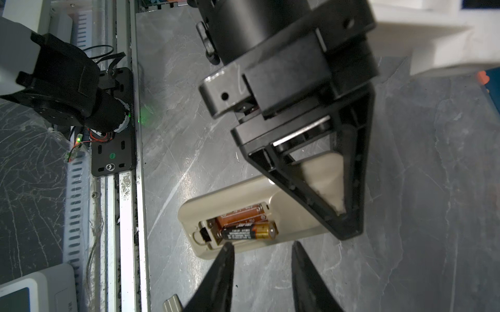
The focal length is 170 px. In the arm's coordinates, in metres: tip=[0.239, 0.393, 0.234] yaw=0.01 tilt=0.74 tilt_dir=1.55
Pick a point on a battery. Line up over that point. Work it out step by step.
Battery: pixel (245, 231)
Going straight down, the gripper lands at: (259, 241)
Offset right in the image ≈ -0.009 m
Offset up in the image ≈ 0.005 m
Image right, in the arm's axes = (cos(yaw), sin(yaw)) = (cos(0.01), sin(0.01)) = (1.000, 0.010)
Image up, in the arm's axes = (-sin(yaw), cos(yaw)) = (-0.010, 1.000)
Move = offset right × image right + offset up × image up = -0.009 × (1.000, 0.010) + 0.005 × (-0.010, 1.000) = (-0.009, 0.005) m
New position = tip + move = (0.239, 0.393) + (-0.009, 0.005) = (0.230, 0.398) m
Distance to move = √((-0.009)² + 0.005²) = 0.010 m
Lined up before the move (within 0.02 m)? 0.010 < 0.02, so yes
